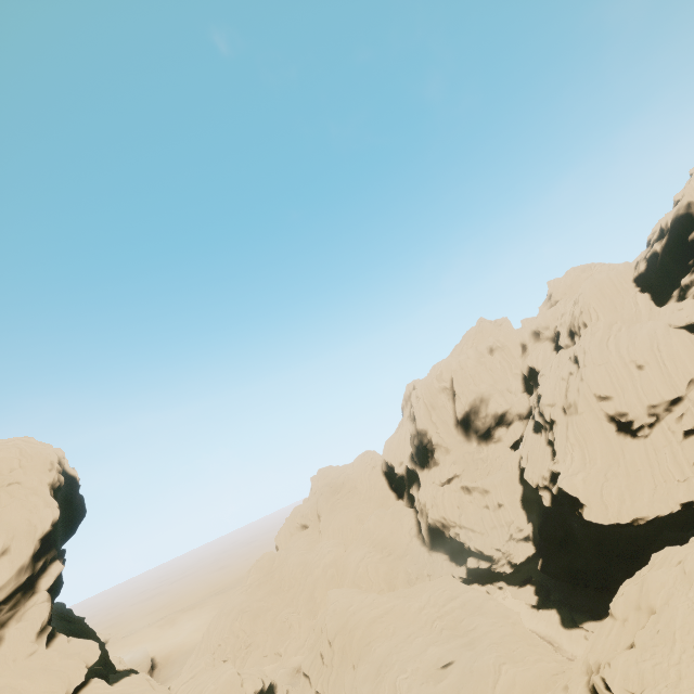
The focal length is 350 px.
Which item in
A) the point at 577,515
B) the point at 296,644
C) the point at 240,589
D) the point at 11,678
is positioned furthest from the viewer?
the point at 240,589

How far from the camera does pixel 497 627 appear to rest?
136 feet

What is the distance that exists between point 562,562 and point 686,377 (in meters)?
31.1

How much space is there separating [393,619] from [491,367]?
48572 mm

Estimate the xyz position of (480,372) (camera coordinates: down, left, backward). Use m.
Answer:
(5.15, -27.09, -70.19)

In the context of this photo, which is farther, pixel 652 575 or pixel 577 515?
pixel 577 515

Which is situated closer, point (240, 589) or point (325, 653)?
point (325, 653)

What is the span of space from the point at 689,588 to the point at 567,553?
35662mm

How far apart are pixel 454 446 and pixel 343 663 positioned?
132ft

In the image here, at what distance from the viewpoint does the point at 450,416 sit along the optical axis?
70562 mm

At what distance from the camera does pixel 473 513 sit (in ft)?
204

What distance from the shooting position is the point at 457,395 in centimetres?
6912

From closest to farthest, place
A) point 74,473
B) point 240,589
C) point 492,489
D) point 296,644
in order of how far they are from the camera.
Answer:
point 74,473
point 492,489
point 296,644
point 240,589

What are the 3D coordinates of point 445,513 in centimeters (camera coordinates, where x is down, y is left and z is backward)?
(3082, -1817, -6425)

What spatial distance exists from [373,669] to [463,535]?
29556 mm

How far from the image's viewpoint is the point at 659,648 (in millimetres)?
18984

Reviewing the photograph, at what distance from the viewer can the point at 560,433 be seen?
51.3 metres

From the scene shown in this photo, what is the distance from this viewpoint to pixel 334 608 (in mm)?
46875

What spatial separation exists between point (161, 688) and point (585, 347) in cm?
6661

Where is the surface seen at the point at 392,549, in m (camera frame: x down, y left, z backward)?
(43.24, -9.62, -74.19)

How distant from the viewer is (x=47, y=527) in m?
28.0

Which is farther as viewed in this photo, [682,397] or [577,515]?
[577,515]

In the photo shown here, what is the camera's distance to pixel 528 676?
3503cm
